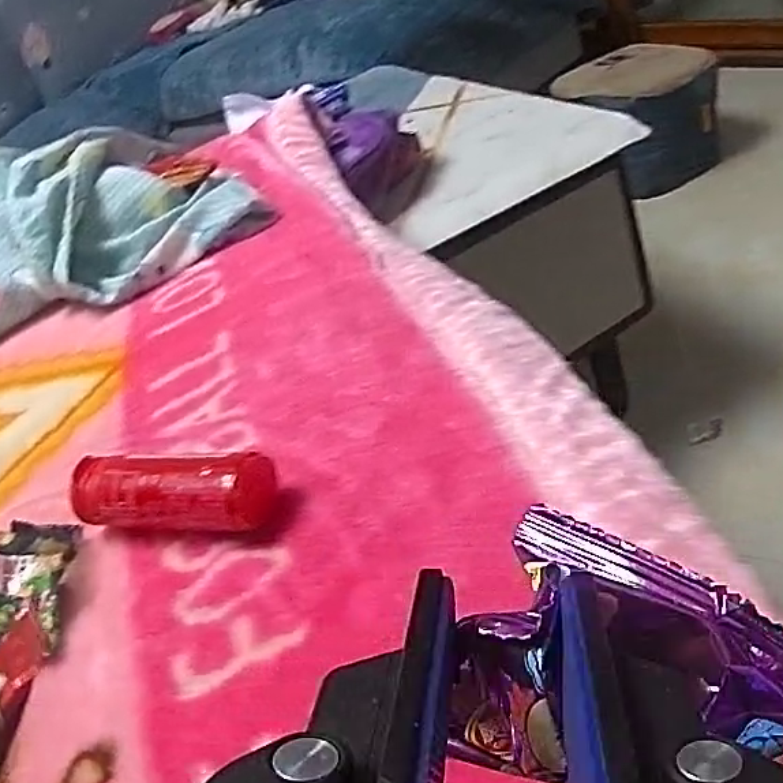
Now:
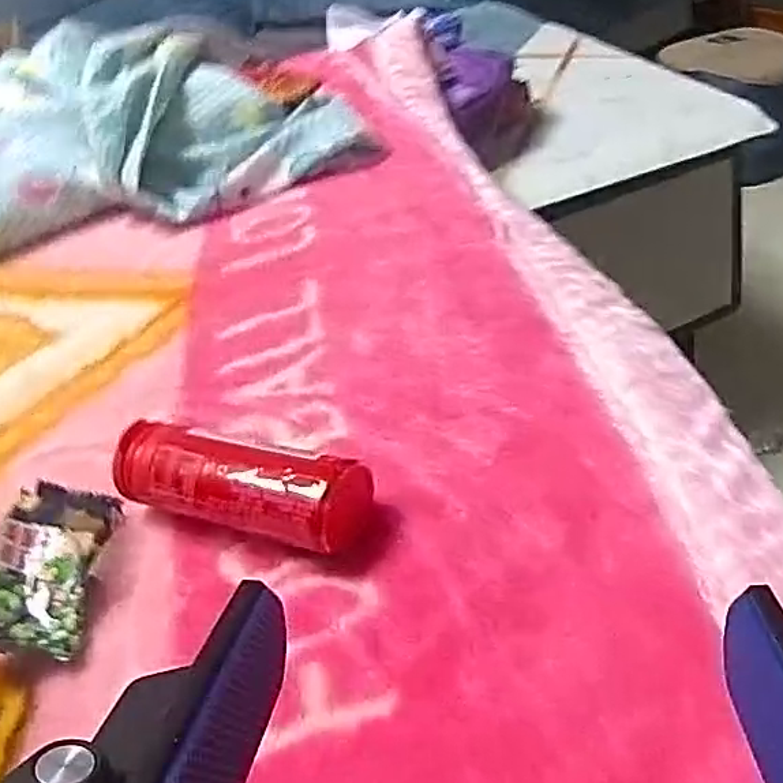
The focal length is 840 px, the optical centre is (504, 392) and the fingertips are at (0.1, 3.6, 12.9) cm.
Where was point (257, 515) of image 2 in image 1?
[186, 510]
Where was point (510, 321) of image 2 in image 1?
[386, 329]
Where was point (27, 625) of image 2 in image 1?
[14, 633]
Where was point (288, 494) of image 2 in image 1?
[207, 487]
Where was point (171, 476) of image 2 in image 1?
[115, 494]
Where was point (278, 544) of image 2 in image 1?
[208, 533]
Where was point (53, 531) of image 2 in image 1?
[29, 558]
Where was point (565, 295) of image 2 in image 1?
[430, 300]
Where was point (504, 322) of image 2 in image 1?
[381, 331]
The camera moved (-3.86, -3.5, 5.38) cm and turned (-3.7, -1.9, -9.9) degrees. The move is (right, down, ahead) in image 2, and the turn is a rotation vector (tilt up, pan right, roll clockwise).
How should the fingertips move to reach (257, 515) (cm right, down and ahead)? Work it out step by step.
Match in image 1: (186, 510)
Lens distortion: large, but it mostly cancels out here
With the camera's turn undone = (186, 510) rotated by (3.7, 1.9, 9.9) degrees = (208, 401)
Disparity in y = 401 - 515 = -114 px
Pixels from centre = 401 - 392 = 9 px
Depth = (focal length * move down - pixels from centre * move ahead) / disparity = (840 * (-3.5) - 9 * 5.38) / (-114) = (-2940 - 48.42) / (-114) = -2988.42 / (-114) = 26.2 cm
Right of the camera: about -8.0 cm
Down from the camera: about 4.0 cm
From the fingertips = (right, down, depth) - fingertips = (-8.0, 4.0, 26.2) - (0.1, 3.6, 12.9) = (-8.1, 0.4, 13.3) cm
Is that point where the fingertips would close? no
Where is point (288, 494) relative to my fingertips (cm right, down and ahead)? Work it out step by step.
Match in image 1: (207, 487)
Lens distortion: small
With the camera's turn undone = (207, 487) rotated by (3.7, 1.9, 9.9) degrees = (232, 383)
Disparity in y = 383 - 494 = -111 px
Pixels from centre = 383 - 392 = -9 px
Depth = (focal length * move down - pixels from centre * move ahead) / disparity = (840 * (-3.5) - (-9) * 5.38) / (-111) = (-2940 - (-48.42)) / (-111) = -2891.58 / (-111) = 26.1 cm
Right of the camera: about -6.9 cm
Down from the camera: about 3.2 cm
From the fingertips = (right, down, depth) - fingertips = (-6.9, 3.2, 26.1) - (0.1, 3.6, 12.9) = (-7.0, -0.4, 13.2) cm
Is that point where the fingertips would close? no
